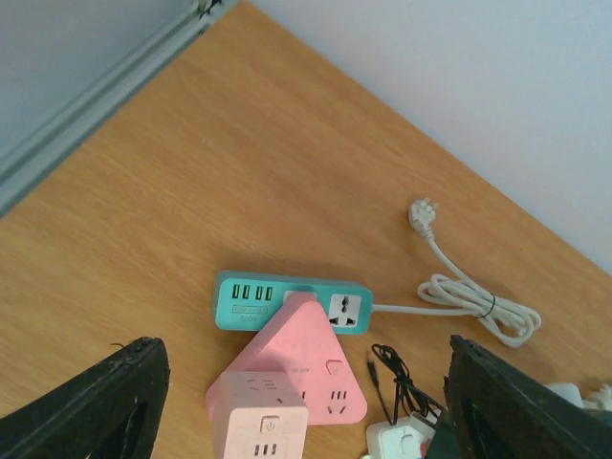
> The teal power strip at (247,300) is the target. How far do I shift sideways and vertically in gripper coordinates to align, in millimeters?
left by 55 millimeters, then down by 139 millimeters
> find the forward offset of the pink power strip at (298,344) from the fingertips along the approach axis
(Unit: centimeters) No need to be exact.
~18 centimeters
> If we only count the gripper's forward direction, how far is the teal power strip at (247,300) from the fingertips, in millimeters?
~207 millimeters
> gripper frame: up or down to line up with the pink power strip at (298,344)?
down
